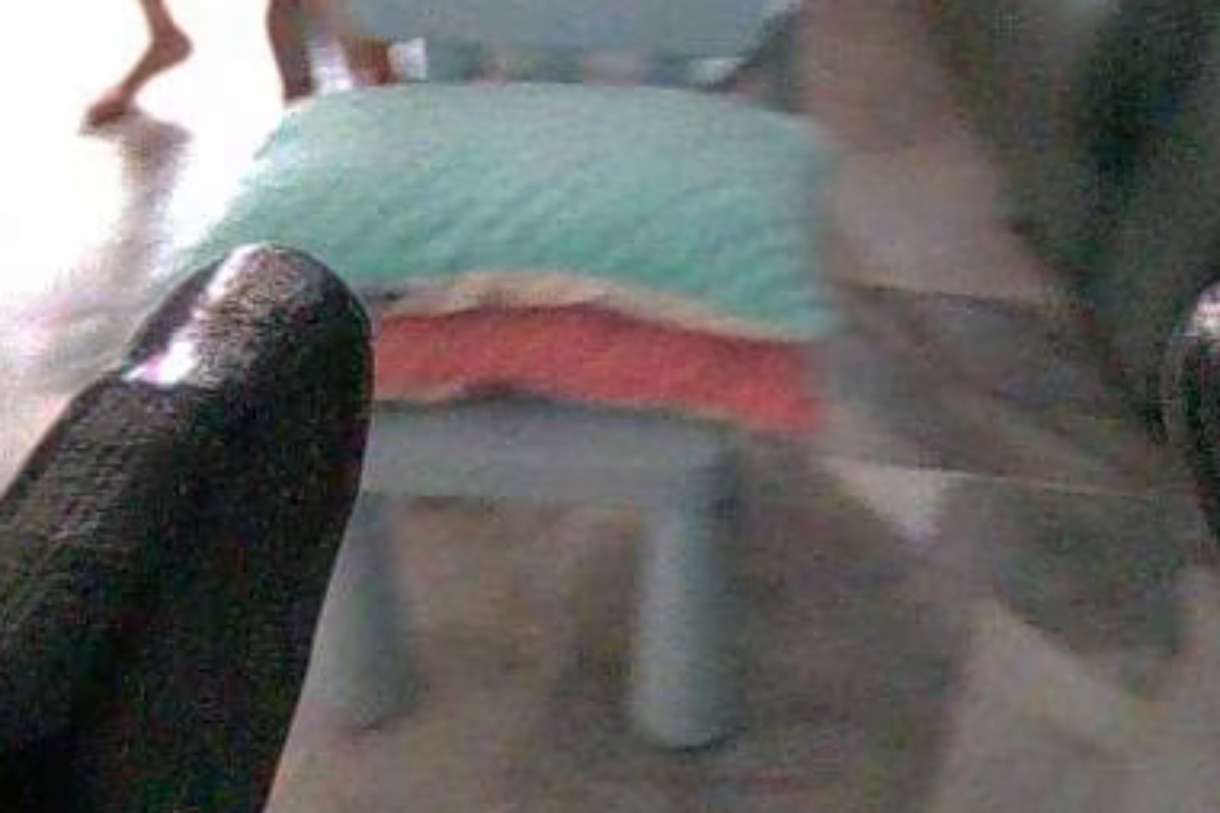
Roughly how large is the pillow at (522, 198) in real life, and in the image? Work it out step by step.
True span ≈ 38.3 cm
Edges: (248, 178), (813, 221)
Span in the image = sqrt((813 - 248)^2 + (221 - 178)^2) = 567 px
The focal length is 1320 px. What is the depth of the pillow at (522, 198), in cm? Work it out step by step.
Depth = focal length * true span / span in the image = 1320 * 38.3 / 567 = 89.2 cm
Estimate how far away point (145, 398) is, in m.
0.077
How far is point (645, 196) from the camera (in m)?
0.851
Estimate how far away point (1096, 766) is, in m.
1.030
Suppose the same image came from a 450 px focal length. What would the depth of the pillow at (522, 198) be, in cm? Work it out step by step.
Depth = focal length * true span / span in the image = 450 * 38.3 / 567 = 30.4 cm
